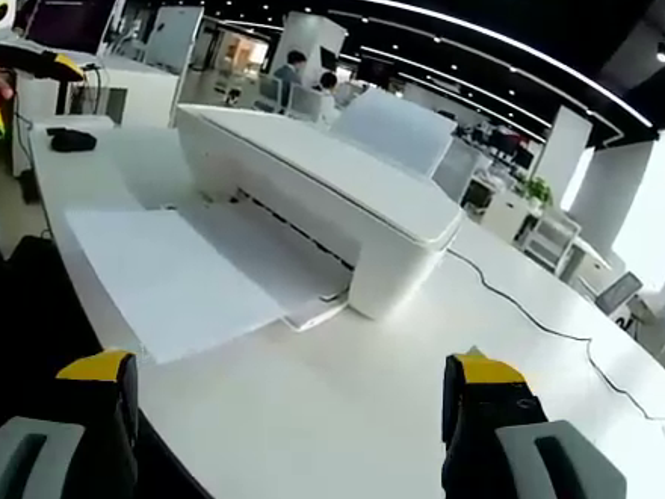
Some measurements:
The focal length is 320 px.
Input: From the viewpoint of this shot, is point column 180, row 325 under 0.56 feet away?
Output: Nope
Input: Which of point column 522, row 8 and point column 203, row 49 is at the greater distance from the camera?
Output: Point column 203, row 49
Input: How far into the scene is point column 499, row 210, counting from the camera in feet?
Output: Approx. 9.5 feet
